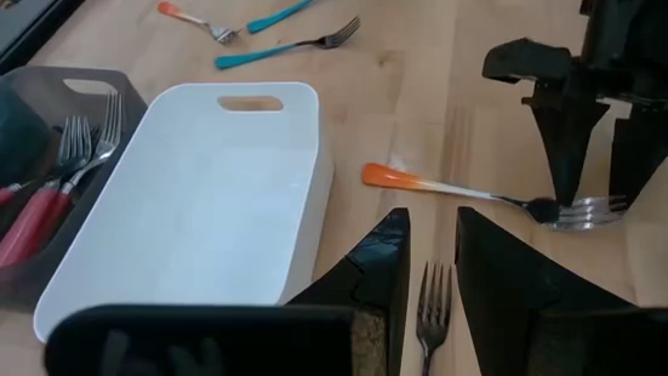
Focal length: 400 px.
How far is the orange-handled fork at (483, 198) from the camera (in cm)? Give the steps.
True size: about 20.2 cm
Edges: (363, 182), (621, 217)
Size in the image = sqrt((621 - 363)^2 + (217 - 182)^2) = 260 px
Distance from the camera = focal length * true size / size in the image = 400 * 20.2 / 260 = 31.1 cm
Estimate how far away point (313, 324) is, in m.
0.035
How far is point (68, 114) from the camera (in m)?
0.389
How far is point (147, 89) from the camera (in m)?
0.442
